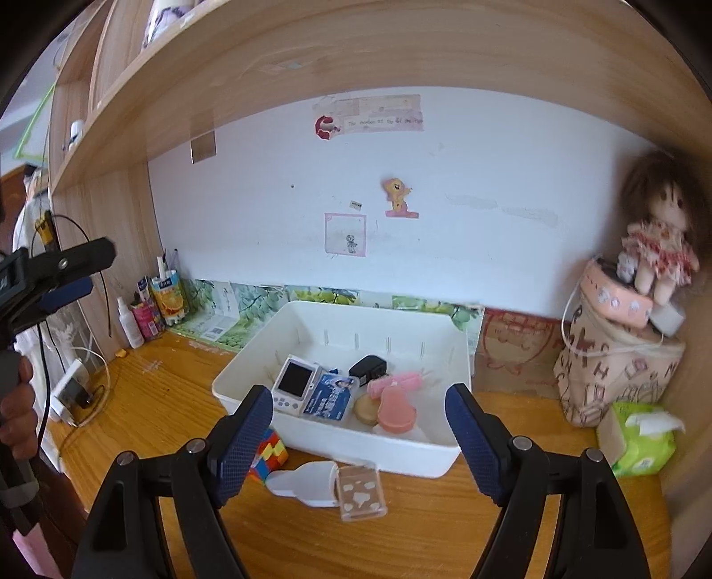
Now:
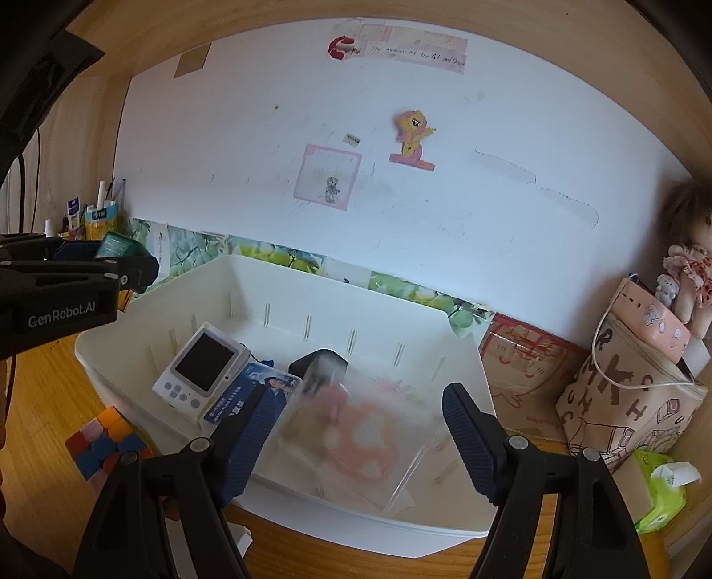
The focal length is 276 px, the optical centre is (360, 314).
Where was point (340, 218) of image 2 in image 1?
[362, 263]
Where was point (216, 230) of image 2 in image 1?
[273, 283]
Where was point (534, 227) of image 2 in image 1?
[502, 240]
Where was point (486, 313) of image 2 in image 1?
[478, 310]
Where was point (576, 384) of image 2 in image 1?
[564, 350]
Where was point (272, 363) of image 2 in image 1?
[337, 371]
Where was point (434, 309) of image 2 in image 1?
[440, 314]
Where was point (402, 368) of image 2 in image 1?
[426, 357]
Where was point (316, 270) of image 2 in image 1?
[354, 300]
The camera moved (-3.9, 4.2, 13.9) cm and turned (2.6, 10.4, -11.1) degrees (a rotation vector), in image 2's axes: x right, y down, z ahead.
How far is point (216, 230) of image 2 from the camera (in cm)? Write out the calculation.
In image 1: (273, 283)
Lens distortion: too large to triangulate
Depth by eye: about 35.3 cm
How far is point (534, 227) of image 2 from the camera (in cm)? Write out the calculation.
In image 1: (502, 240)
Lens distortion: too large to triangulate
Depth by eye: about 25.3 cm
